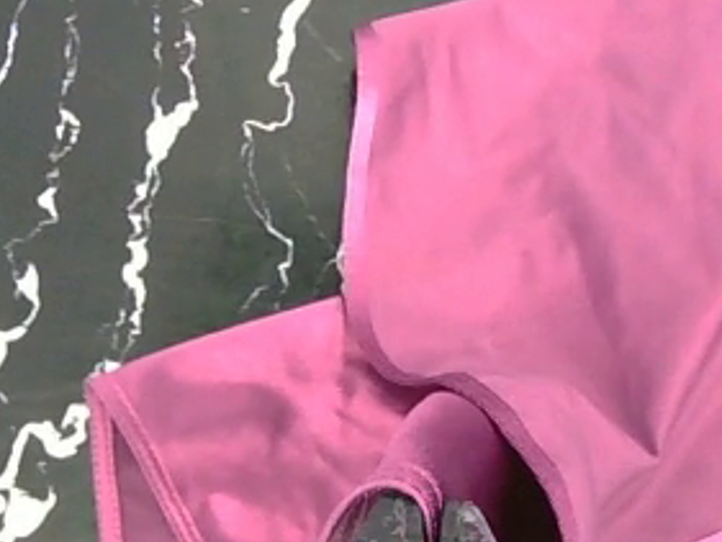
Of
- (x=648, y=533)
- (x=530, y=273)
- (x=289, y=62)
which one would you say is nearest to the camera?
(x=648, y=533)

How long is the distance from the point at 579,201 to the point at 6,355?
8.76 inches

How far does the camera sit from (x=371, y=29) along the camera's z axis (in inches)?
16.35

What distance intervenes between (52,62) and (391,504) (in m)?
0.33

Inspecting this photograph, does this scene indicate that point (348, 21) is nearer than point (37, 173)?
No

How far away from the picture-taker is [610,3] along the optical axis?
42.2 cm

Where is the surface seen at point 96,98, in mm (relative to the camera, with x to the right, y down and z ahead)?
(-103, -66, 415)

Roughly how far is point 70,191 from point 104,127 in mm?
30

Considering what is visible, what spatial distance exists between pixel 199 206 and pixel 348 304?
7.3 cm

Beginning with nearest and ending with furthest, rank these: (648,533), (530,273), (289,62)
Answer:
(648,533) → (530,273) → (289,62)

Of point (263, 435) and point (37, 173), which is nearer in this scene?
point (263, 435)

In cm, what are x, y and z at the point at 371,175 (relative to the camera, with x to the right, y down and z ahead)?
(0.5, -3.6, 39.4)

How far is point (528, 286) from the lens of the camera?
383 millimetres

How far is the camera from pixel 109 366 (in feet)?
1.23

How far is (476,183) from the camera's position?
39.5cm

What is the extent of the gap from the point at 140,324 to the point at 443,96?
0.15 metres

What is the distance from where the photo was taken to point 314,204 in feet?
1.31

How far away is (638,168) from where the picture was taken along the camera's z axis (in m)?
0.40

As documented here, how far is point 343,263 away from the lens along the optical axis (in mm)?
382

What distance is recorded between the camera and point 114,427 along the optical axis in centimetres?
36.3

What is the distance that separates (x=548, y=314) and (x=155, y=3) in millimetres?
205

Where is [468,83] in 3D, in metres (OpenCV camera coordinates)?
(0.044, -0.074, 0.409)

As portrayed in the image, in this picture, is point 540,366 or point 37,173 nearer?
point 540,366
